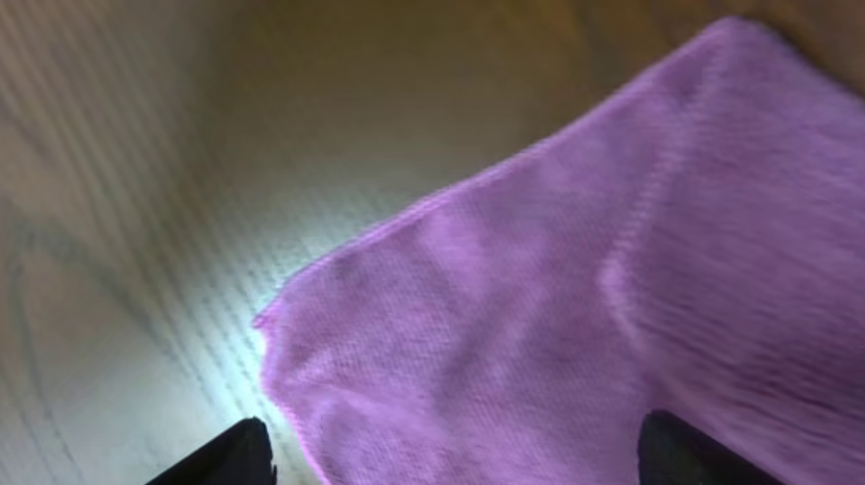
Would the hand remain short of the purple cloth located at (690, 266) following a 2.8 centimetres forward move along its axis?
yes
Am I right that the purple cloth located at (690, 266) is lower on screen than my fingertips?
no
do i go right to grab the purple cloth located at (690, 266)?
yes
